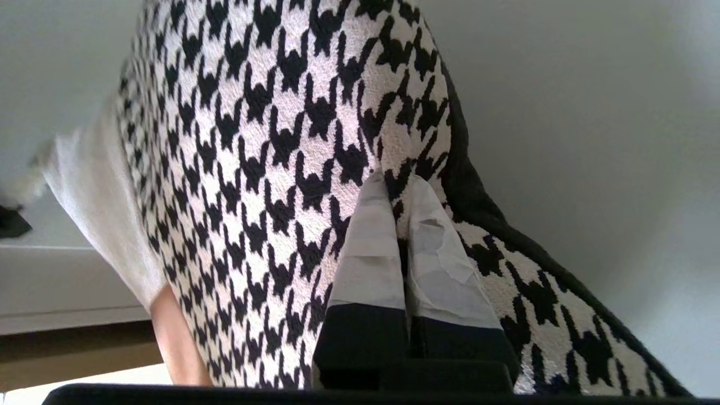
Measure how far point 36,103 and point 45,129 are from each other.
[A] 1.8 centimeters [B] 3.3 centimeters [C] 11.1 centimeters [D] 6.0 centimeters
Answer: B
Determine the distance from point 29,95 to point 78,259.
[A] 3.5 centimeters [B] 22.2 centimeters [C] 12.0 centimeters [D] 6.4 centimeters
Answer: B
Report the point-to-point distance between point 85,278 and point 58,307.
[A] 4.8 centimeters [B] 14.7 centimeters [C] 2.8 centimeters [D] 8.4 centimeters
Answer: A
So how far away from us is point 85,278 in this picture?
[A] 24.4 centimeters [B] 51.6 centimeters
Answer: B
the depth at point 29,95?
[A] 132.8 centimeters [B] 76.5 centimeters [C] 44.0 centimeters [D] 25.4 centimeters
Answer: C
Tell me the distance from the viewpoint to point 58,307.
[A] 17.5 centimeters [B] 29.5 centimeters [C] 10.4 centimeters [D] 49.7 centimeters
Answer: D
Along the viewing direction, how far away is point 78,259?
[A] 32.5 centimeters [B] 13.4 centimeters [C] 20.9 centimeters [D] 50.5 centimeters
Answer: D
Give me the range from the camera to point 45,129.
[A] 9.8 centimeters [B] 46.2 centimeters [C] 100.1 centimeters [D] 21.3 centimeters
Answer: B
